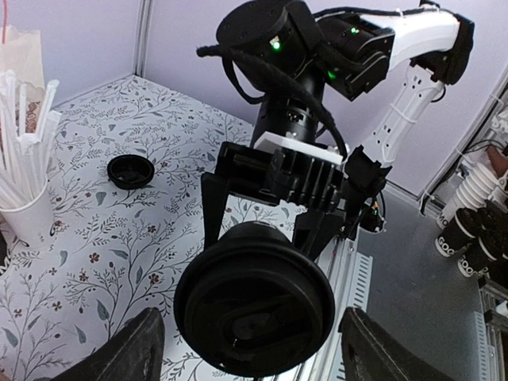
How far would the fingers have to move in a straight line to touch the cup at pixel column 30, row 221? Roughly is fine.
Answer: 33cm.
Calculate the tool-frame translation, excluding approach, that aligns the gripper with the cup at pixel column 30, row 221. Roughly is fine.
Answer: Left by 28cm; down by 7cm.
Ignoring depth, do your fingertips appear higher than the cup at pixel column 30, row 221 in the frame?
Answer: No.
